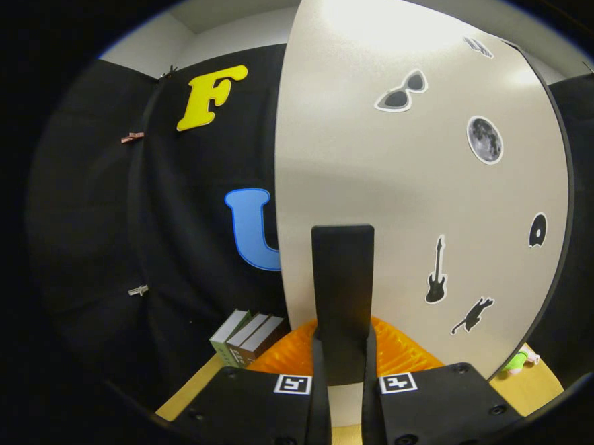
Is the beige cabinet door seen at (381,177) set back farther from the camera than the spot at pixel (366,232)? Yep.
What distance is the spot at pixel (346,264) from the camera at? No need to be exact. 108 millimetres.
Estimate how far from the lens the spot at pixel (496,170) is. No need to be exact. 125 millimetres.
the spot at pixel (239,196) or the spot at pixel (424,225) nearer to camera The spot at pixel (424,225).
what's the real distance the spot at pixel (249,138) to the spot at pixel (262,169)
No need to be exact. 149 millimetres.
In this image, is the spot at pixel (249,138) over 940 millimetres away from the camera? Nope.
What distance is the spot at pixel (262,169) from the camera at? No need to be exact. 726 millimetres.
